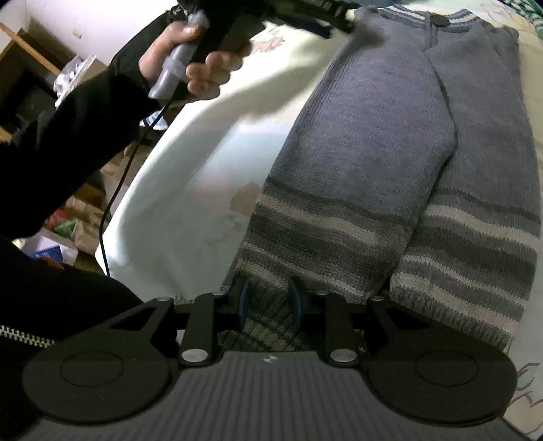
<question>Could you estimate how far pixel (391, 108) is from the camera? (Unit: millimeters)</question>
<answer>155 millimeters from the camera.</answer>
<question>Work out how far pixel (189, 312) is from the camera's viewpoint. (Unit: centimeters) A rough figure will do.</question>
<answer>9 centimeters or so.</answer>
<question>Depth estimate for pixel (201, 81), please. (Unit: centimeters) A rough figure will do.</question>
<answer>Somewhere near 21 centimeters.</answer>
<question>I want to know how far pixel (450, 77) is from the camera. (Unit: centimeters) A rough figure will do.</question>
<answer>It's about 15 centimeters away.</answer>
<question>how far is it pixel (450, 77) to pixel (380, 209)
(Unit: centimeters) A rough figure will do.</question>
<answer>About 15 centimeters apart.</answer>
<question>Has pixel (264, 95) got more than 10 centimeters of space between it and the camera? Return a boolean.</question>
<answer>true</answer>
